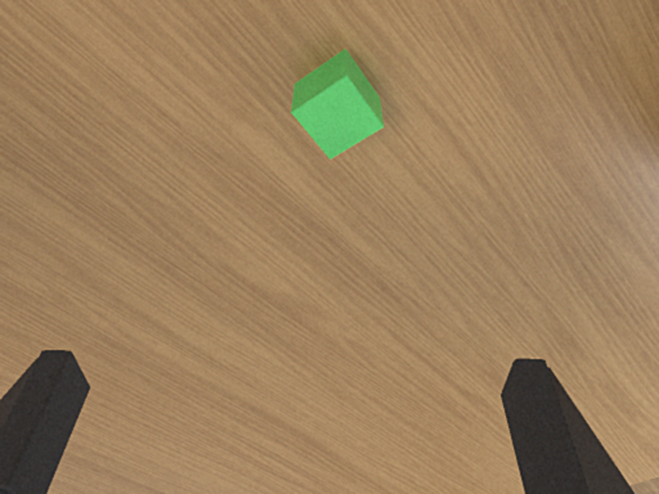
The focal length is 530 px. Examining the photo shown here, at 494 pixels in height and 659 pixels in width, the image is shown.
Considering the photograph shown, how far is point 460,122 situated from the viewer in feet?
0.853

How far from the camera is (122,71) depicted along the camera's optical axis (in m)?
0.243

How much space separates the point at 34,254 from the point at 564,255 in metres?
0.317

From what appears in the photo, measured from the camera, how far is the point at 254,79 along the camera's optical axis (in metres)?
0.246

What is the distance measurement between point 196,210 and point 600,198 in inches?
8.72

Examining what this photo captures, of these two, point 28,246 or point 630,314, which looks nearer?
point 28,246

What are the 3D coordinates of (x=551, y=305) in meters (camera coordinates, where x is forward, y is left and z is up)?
(0.347, -0.145, -0.038)

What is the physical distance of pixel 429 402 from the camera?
42.4 cm

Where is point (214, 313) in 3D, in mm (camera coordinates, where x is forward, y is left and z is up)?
(354, 76, -44)

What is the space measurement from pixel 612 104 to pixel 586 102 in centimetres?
1.3

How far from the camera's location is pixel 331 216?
29.9 cm

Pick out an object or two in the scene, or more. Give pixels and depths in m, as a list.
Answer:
- block [337, 104]: 0.223 m

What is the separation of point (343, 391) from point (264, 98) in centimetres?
24.8

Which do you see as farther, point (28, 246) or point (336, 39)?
point (28, 246)

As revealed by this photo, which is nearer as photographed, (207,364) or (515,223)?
(515,223)

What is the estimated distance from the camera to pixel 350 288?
0.338m

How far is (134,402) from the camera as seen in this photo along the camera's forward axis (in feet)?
1.396

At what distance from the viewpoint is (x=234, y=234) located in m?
0.308
